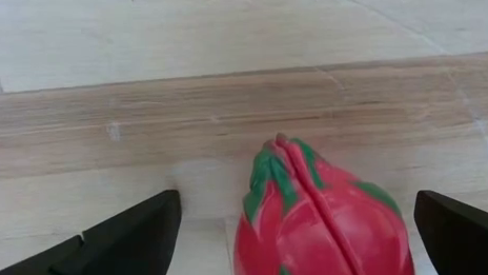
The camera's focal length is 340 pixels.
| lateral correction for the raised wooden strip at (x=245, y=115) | Left. |
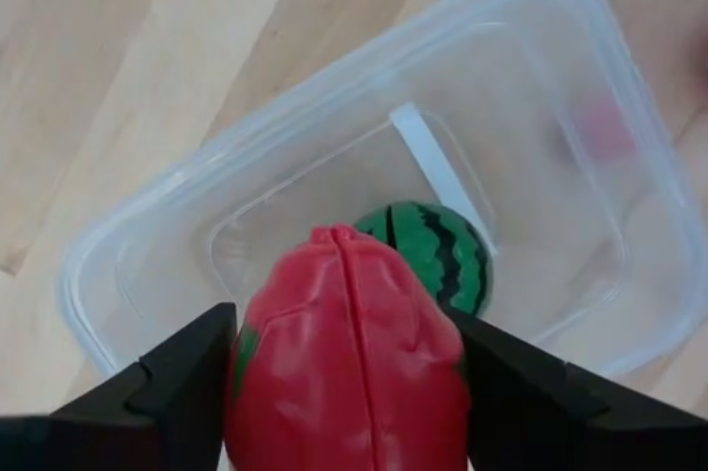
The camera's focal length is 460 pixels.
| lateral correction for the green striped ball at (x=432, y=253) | Right. |
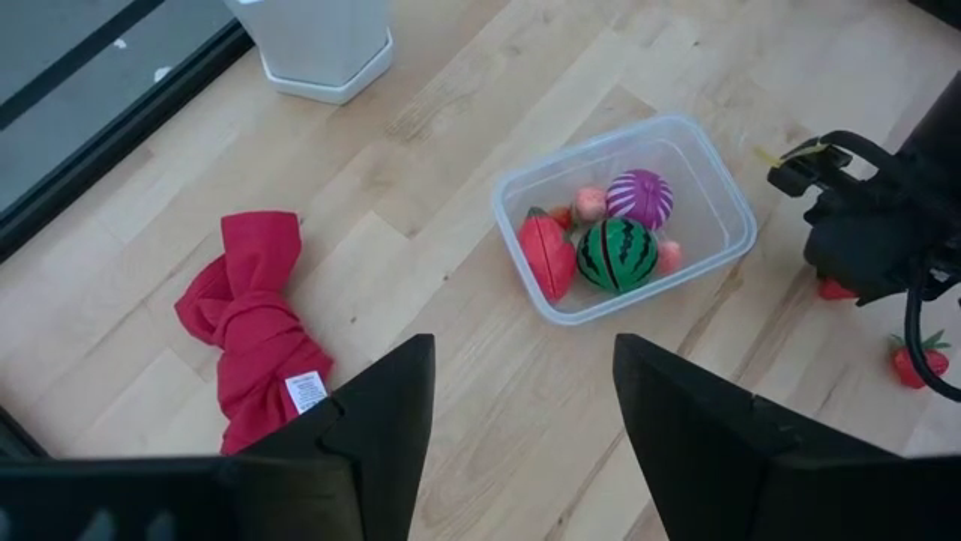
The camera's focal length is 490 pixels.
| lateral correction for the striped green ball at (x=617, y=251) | Right. |
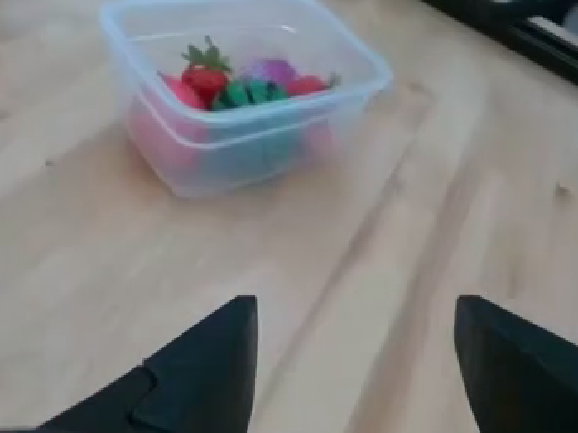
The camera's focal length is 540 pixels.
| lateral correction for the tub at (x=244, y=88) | Left. |
